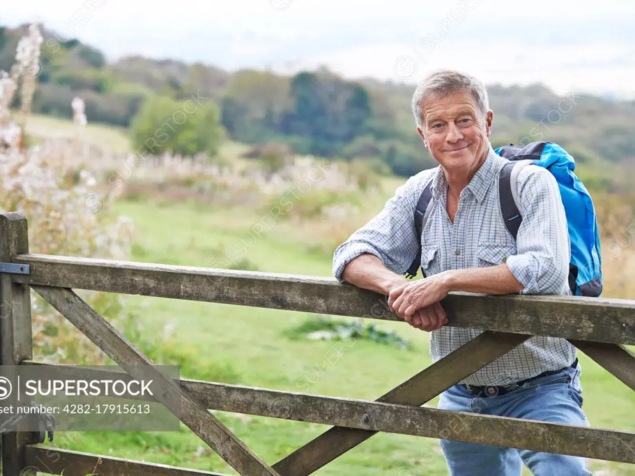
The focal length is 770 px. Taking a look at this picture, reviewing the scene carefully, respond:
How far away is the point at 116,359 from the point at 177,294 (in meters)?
0.39

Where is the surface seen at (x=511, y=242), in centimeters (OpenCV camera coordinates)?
(70, 2, 277)

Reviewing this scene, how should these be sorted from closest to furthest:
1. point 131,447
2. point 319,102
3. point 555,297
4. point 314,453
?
1. point 555,297
2. point 314,453
3. point 131,447
4. point 319,102

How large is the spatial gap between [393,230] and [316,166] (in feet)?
39.2

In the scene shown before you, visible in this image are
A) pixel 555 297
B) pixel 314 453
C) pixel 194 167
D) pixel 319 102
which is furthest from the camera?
pixel 319 102

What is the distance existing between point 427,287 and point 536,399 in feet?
2.15

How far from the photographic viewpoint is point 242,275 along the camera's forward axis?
9.69ft

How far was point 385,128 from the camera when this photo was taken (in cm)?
1768

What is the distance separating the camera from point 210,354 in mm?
7612

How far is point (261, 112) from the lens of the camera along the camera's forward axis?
18890 mm

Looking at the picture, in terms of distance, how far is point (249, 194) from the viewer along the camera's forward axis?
14340 millimetres

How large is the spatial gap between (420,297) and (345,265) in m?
0.36

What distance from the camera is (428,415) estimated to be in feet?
9.04

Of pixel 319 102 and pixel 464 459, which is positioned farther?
pixel 319 102

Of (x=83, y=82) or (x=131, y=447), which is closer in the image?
(x=131, y=447)

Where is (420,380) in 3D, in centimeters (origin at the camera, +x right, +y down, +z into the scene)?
(37, 51, 276)

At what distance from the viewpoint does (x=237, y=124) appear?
61.2 feet

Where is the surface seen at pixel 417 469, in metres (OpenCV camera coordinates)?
(0.69, 1.59, 5.31)

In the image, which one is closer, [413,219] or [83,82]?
[413,219]

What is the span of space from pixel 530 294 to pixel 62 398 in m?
3.95

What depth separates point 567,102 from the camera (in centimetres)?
1635

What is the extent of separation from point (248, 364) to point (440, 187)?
497 cm

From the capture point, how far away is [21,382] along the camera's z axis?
134 inches
